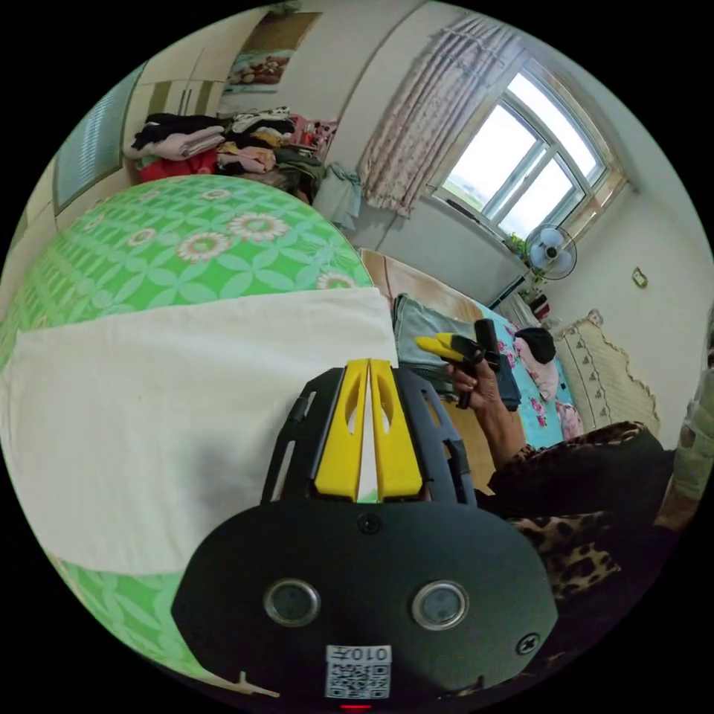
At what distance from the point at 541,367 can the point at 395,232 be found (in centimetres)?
179.6

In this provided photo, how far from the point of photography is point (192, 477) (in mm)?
133

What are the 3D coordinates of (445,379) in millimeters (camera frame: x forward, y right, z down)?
(653, 282, 51)

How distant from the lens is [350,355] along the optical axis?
0.265m

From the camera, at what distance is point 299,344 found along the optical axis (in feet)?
0.791

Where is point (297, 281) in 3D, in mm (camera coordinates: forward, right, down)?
(301, -97, -128)

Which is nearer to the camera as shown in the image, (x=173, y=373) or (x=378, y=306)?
(x=173, y=373)

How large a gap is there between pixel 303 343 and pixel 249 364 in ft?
0.223

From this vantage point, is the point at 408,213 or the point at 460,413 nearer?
the point at 460,413

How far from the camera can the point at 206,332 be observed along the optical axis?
0.196 meters

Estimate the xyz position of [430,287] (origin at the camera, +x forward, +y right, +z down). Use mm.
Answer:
(1162, 424, -459)

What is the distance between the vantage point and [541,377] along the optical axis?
3.988ft

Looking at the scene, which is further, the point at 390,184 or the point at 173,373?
the point at 390,184

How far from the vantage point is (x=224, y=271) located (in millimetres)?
255

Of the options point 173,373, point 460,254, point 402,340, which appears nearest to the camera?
point 173,373

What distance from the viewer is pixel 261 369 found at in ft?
0.679

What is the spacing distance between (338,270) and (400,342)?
31.7 cm

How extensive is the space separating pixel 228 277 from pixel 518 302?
116.56 inches

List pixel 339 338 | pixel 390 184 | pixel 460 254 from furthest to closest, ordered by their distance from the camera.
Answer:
pixel 460 254
pixel 390 184
pixel 339 338

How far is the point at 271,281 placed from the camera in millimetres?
281

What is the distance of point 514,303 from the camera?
7.057 ft

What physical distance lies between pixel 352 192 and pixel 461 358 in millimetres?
1667

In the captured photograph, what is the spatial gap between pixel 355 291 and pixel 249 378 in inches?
8.17
